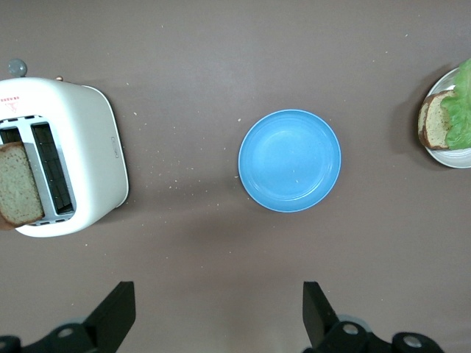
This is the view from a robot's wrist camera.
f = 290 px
[INFO] three-part fingertip move to the toaster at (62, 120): 22 centimeters to the left, then 12 centimeters up, then 22 centimeters forward
[INFO] the blue plate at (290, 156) lateral offset from the gripper axis: 11 centimeters to the right
[INFO] lateral correction for the slice at (20, 201): Left
